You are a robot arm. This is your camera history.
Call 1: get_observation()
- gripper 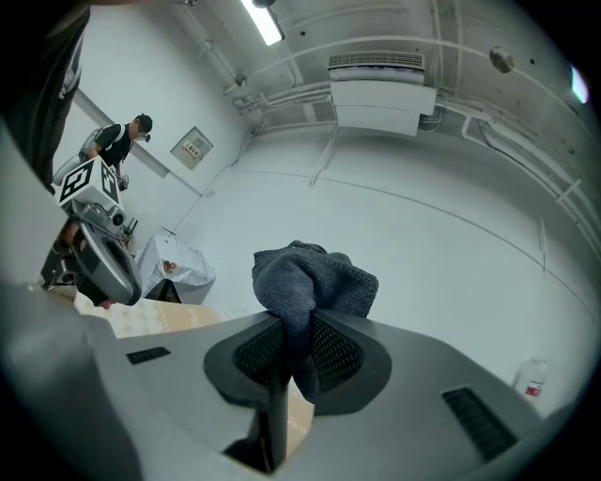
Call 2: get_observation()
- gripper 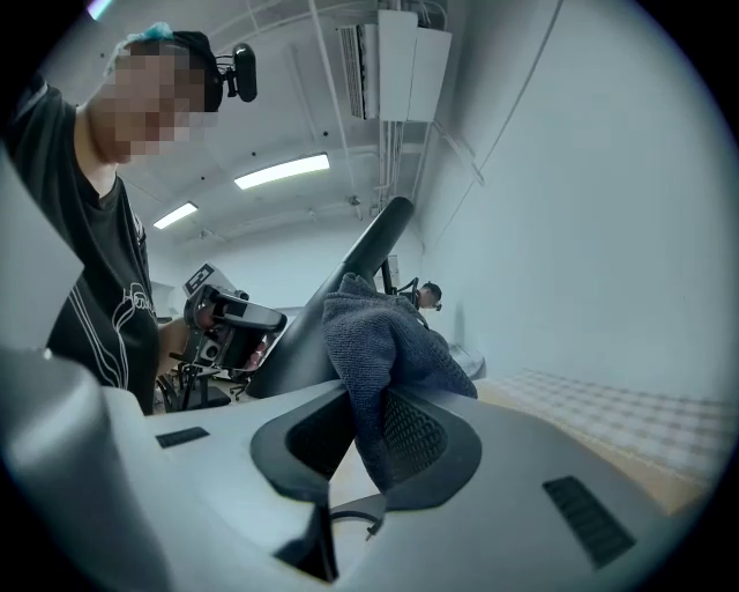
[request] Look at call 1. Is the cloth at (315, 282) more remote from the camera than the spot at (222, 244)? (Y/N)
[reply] N
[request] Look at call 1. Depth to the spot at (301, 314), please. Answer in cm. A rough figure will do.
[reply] The distance from the camera to the spot at (301, 314) is 9 cm.
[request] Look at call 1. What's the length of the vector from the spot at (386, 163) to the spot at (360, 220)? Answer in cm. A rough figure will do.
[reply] Taking depth into account, the spot at (386, 163) and the spot at (360, 220) are 74 cm apart.
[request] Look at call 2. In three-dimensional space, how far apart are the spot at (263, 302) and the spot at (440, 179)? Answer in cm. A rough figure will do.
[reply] The 3D distance between the spot at (263, 302) and the spot at (440, 179) comes to 344 cm.
